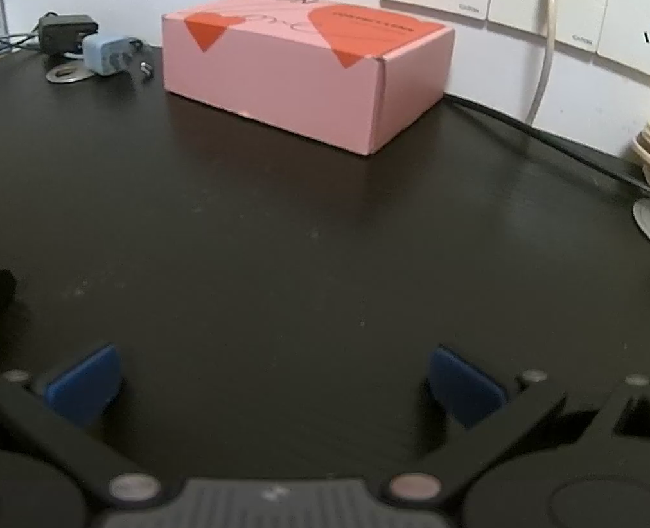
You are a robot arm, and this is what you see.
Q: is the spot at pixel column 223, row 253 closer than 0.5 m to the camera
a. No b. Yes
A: b.
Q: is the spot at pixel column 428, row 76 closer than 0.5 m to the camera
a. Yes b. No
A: a.
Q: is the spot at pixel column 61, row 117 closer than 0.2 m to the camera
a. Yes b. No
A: b.
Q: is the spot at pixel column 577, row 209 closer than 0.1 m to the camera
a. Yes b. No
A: b.
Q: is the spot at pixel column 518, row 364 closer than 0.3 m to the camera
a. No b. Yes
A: b.
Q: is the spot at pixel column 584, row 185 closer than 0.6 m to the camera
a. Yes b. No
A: a.
